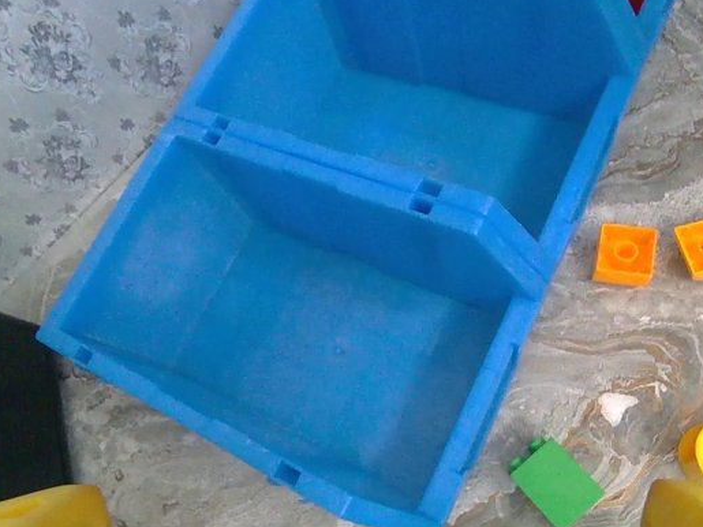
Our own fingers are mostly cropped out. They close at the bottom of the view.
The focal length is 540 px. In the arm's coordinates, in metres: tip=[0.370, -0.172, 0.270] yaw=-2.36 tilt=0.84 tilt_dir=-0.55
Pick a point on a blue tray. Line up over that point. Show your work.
Blue tray: at (313, 280)
Going straight down, the gripper lands at: (479, 514)
Offset right in the image ≈ -0.107 m
Offset up in the image ≈ 0.159 m
Image right, in the arm's axes = (cos(yaw), sin(yaw)) = (cos(-2.36), sin(-2.36)) = (-0.710, -0.704)
Image up, in the arm's axes = (-sin(yaw), cos(yaw)) = (0.704, -0.710)
Move = offset right · image right + offset up · image up = -0.107 · (-0.710, -0.704) + 0.159 · (0.704, -0.710) = (0.188, -0.038) m
New position = tip + move = (0.370, -0.172) + (0.188, -0.038) = (0.558, -0.210) m
Length of the move = √(0.188² + (-0.038)²) = 0.192 m
Lined up before moving (within 0.02 m)? 0.192 ≥ 0.02, so no
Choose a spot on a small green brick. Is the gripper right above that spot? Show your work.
Small green brick: at (550, 475)
Going straight down, the gripper lands at: (479, 514)
Offset right in the image ≈ 0.041 m
Offset up in the image ≈ 0.020 m
Image right, in the arm's axes = (cos(yaw), sin(yaw)) = (cos(-2.36), sin(-2.36)) = (-0.710, -0.704)
Image up, in the arm's axes = (-sin(yaw), cos(yaw)) = (0.704, -0.710)
Move = offset right · image right + offset up · image up = 0.041 · (-0.710, -0.704) + 0.020 · (0.704, -0.710) = (-0.015, -0.043) m
New position = tip + move = (0.370, -0.172) + (-0.015, -0.043) = (0.355, -0.215) m
Length of the move = √((-0.015)² + (-0.043)²) = 0.046 m
Lined up (within 0.02 m)? 0.046 ≥ 0.02, so no
